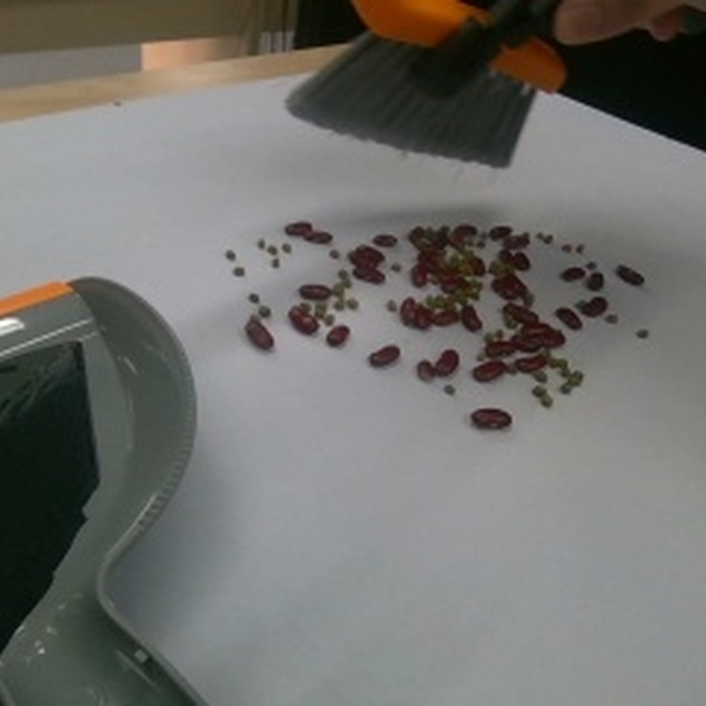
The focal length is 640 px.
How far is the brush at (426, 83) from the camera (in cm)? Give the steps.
Actual span: about 12.7 cm
Opposite edges: (304, 83), (560, 83)
Span in pixels = 560 - 304 = 256 px
Depth = focal length * actual span / span in pixels = 640 * 12.7 / 256 = 31.8 cm
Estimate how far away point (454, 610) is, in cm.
18.8
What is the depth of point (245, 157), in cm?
40.2
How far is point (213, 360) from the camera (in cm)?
25.4
